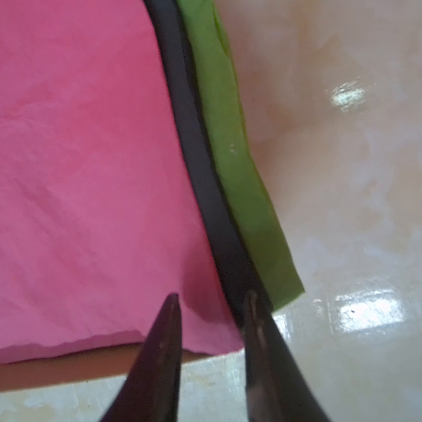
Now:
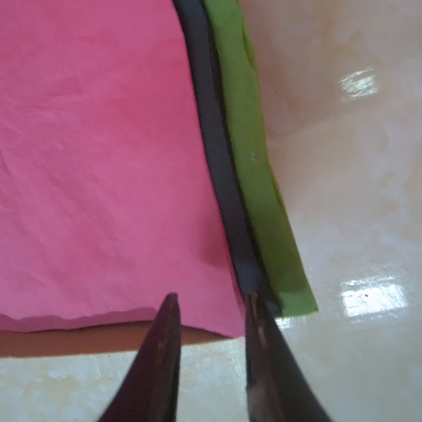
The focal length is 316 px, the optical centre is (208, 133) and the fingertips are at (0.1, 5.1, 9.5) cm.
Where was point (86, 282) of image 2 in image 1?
[65, 304]
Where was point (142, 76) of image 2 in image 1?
[113, 74]
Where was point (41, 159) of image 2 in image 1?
[13, 173]
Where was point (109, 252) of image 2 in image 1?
[88, 269]
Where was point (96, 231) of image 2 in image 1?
[73, 246]
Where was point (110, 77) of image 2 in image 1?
[81, 79]
